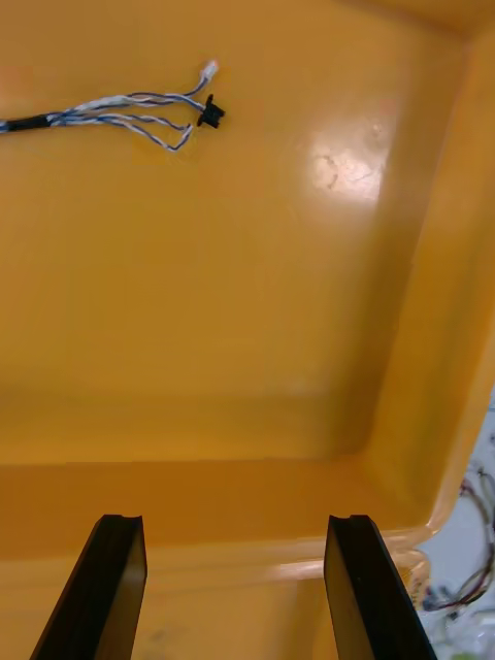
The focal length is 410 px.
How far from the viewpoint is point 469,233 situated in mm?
225

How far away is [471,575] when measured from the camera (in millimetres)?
362

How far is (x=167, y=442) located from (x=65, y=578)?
8.7 cm

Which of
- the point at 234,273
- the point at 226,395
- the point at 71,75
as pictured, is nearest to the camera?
the point at 71,75

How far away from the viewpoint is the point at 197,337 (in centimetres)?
23.6

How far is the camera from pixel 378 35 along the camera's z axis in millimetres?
212

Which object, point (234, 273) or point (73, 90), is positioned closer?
point (73, 90)

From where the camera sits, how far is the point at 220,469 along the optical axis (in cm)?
26.0

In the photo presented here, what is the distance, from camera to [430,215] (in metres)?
0.248

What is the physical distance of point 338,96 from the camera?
0.216 meters

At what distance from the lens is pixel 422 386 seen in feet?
0.832

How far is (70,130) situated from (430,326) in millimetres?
225

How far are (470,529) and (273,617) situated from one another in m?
0.182

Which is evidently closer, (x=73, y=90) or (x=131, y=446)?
(x=73, y=90)

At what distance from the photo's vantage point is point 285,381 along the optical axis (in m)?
0.260

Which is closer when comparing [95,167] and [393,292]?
[95,167]

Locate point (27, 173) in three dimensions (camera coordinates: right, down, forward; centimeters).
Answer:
(-10.0, -7.4, 19.1)

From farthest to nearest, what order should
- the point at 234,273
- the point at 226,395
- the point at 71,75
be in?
the point at 226,395
the point at 234,273
the point at 71,75

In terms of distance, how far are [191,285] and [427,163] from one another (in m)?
0.158

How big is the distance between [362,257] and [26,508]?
234 mm

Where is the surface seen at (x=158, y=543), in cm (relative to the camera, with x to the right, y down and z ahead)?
(-4.0, 10.7, 20.1)

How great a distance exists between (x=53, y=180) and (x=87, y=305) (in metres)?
0.063

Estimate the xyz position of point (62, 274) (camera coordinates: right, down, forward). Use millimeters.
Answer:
(-90, -28, 208)
